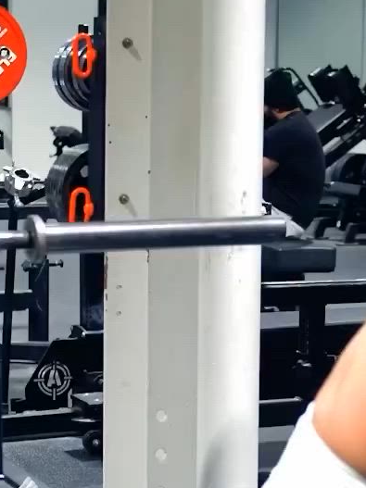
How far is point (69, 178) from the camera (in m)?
5.062
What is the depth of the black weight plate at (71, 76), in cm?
509.8
